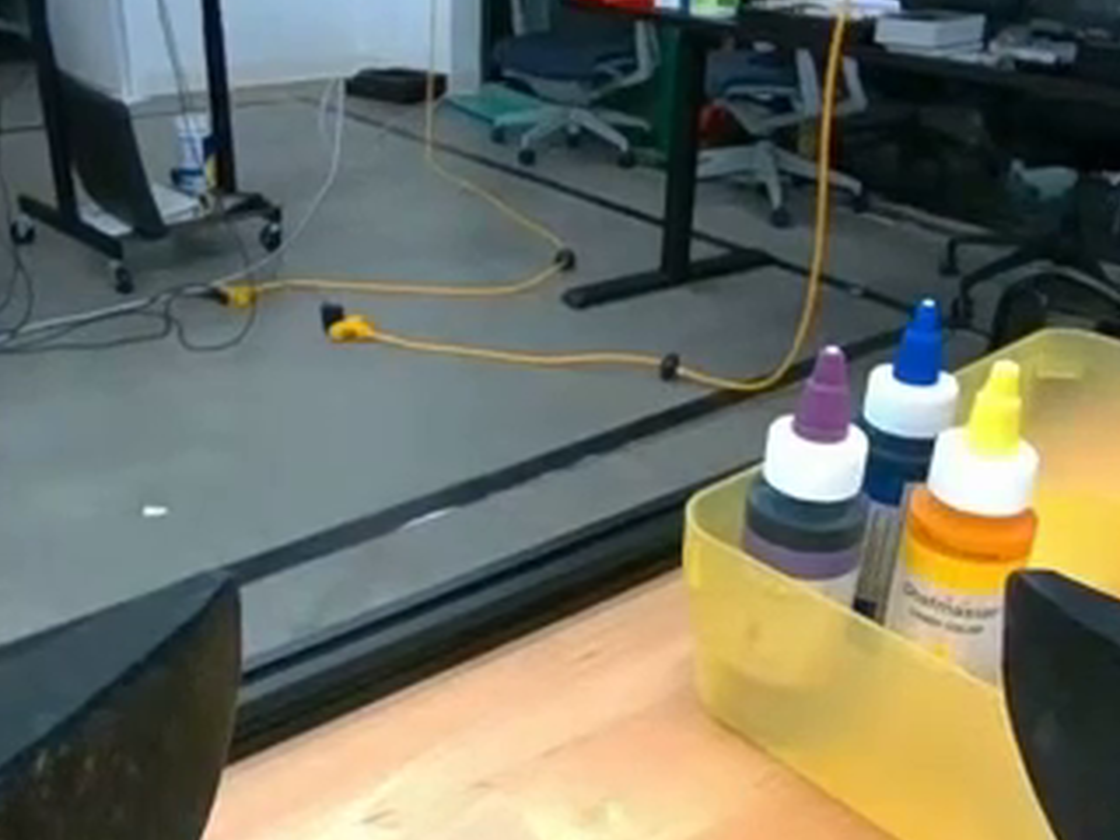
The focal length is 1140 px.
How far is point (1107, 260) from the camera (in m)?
3.089
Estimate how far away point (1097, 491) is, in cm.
48.4
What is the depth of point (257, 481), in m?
2.169
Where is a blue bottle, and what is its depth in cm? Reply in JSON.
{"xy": [908, 418], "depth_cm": 34.3}
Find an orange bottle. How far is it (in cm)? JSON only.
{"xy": [971, 523], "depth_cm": 30.2}
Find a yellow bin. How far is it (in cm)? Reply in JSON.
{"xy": [883, 722], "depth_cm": 29.7}
